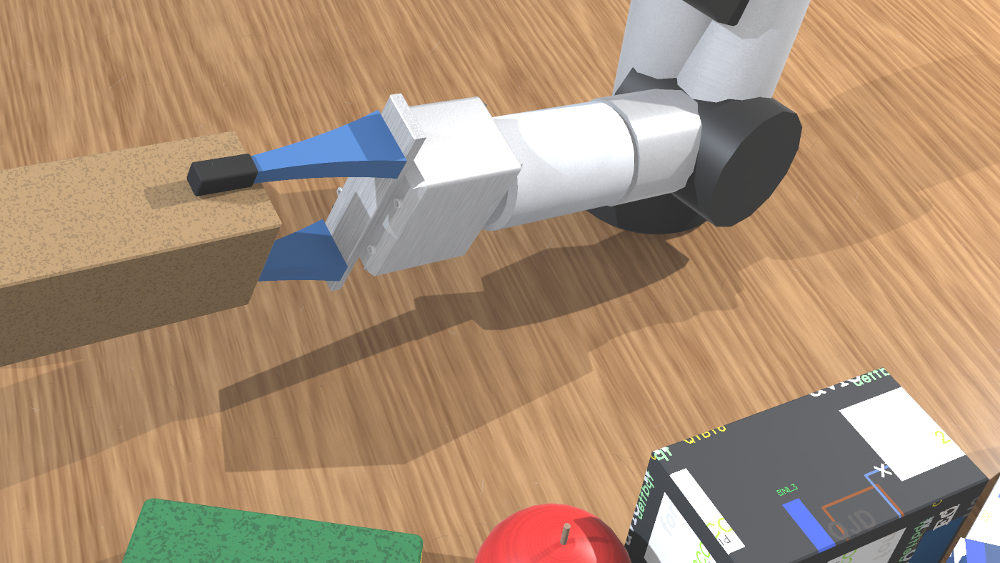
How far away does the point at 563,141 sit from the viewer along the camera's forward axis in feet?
1.913

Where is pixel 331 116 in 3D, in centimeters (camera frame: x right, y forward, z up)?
(-9.9, 74.8, 9.7)

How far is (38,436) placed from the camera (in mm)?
557

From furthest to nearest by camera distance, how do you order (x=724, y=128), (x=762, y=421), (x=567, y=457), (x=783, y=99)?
1. (x=783, y=99)
2. (x=724, y=128)
3. (x=567, y=457)
4. (x=762, y=421)

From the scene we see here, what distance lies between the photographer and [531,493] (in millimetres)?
563

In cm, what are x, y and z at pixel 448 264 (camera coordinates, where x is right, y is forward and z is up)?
(-2.7, 66.5, 0.9)

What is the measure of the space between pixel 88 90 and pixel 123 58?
3.8cm

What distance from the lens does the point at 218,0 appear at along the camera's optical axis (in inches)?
32.51

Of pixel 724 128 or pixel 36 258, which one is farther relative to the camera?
pixel 724 128

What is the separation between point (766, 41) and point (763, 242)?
127 millimetres

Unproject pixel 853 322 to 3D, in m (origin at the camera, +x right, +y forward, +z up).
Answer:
(0.184, 0.666, -0.021)

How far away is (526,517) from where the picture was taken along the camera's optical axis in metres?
0.487

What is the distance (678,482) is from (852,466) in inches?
2.78

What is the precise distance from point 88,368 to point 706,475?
29.0 cm

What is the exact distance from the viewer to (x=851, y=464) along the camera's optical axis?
0.491 m

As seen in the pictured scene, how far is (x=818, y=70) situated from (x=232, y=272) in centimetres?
48.4

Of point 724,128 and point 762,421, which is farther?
point 724,128

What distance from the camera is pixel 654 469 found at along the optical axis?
488 millimetres

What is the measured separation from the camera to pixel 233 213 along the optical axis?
18.81 inches

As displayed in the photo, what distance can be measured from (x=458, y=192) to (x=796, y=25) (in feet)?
0.681

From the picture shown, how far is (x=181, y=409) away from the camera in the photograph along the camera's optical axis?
22.70 inches

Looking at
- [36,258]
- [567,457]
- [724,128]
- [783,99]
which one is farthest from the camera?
[783,99]

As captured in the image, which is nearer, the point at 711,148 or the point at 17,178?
the point at 17,178
